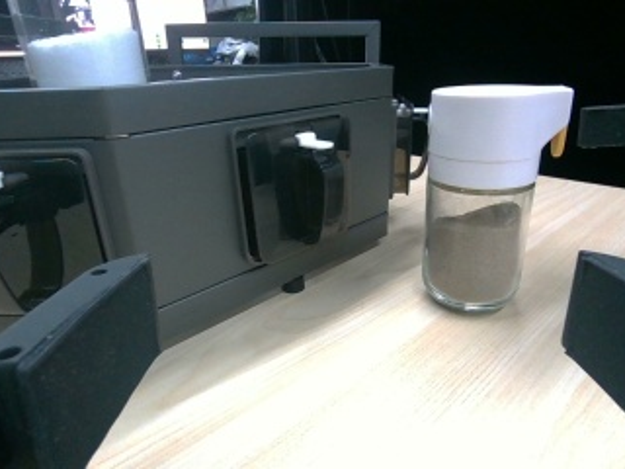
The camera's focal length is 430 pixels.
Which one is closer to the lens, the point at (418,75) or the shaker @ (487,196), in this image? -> The shaker @ (487,196).
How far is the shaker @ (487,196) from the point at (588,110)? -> Around 10.0 cm.
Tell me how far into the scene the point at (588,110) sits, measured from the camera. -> Around 25.1 cm.
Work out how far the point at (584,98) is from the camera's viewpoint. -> Around 94.1 cm.
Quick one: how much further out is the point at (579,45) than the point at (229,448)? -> Around 74.4 cm.
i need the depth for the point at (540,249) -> Around 34.0 cm.
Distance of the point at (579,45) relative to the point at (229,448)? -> Around 109.8 cm.
